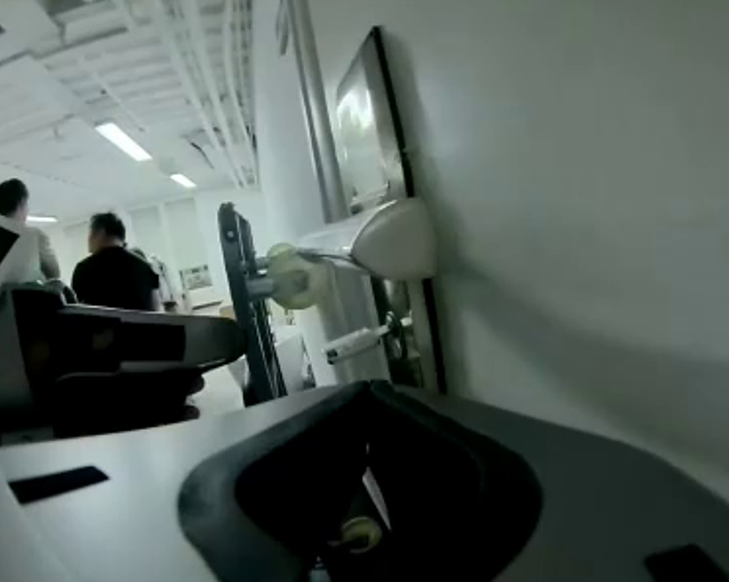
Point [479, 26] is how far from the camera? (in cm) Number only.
8.0

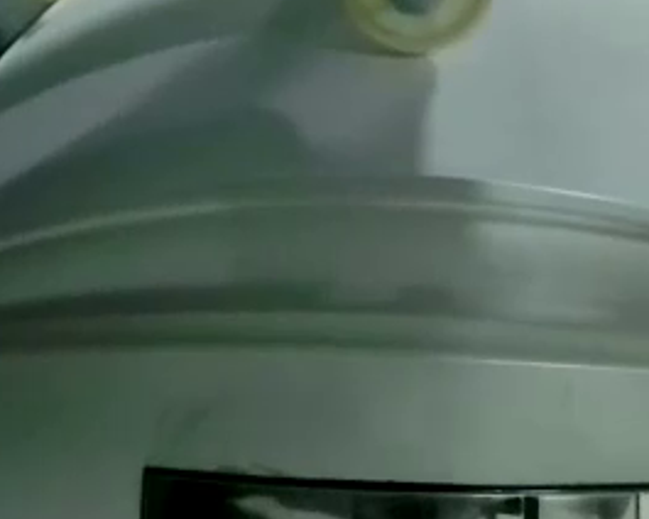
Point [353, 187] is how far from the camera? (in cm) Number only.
22.7

